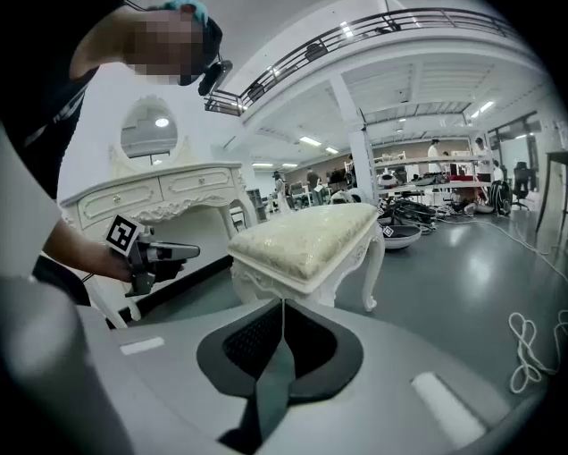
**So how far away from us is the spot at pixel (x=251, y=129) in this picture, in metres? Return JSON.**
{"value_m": 2.712}

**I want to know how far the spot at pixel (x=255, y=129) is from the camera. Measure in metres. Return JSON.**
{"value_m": 2.767}

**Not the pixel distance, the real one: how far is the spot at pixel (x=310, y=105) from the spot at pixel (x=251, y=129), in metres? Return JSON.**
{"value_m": 1.421}

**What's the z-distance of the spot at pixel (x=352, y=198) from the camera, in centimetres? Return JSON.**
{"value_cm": 125.7}

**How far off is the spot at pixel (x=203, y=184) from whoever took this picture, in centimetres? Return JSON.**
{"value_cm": 62.8}

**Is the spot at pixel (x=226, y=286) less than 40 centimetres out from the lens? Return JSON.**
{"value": false}

